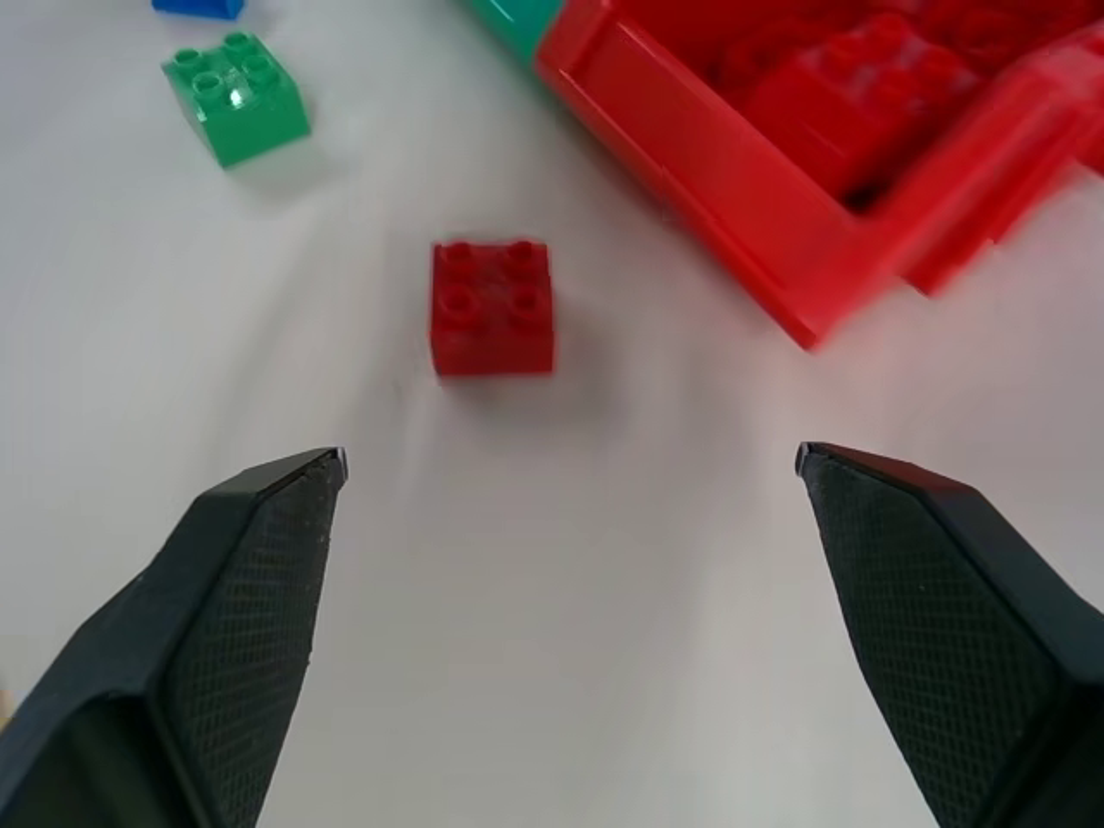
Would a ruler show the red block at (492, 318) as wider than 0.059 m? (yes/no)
no
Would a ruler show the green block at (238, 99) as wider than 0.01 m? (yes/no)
yes
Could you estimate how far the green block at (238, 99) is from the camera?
0.205 m
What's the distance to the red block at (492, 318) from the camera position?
0.169 m
